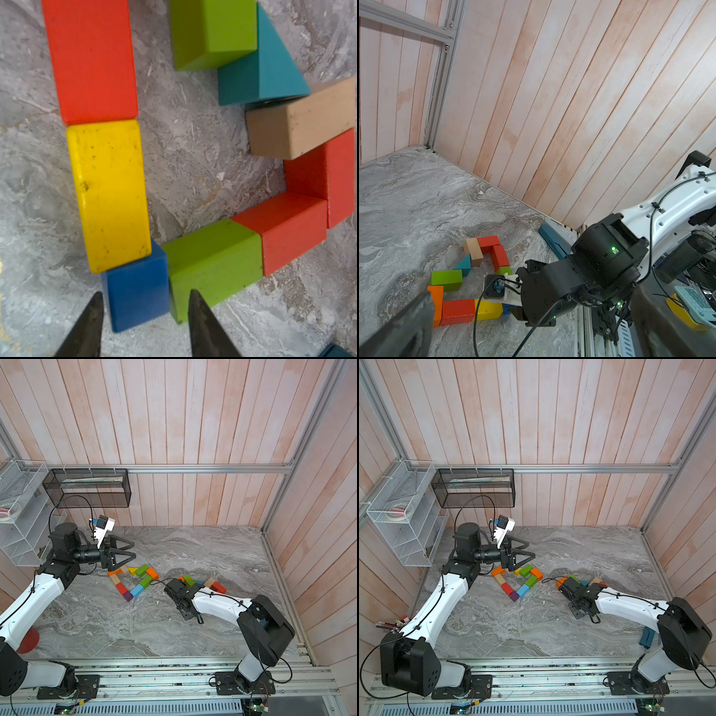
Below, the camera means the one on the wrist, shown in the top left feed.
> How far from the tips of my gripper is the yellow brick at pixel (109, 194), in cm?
5.0 centimeters.
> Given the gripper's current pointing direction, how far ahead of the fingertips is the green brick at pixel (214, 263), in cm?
2.2 centimeters forward.
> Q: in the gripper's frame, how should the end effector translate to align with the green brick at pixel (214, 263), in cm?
Needs 3.5 centimeters right and 0.1 centimeters up to point at the green brick at pixel (214, 263).
